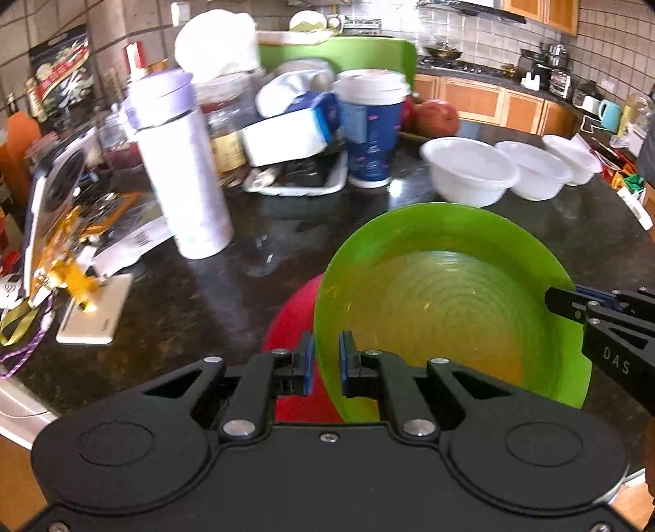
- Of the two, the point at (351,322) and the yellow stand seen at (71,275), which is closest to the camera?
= point at (351,322)
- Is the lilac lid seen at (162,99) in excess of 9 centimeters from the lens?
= Yes
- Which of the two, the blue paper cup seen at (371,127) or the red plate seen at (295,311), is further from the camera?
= blue paper cup
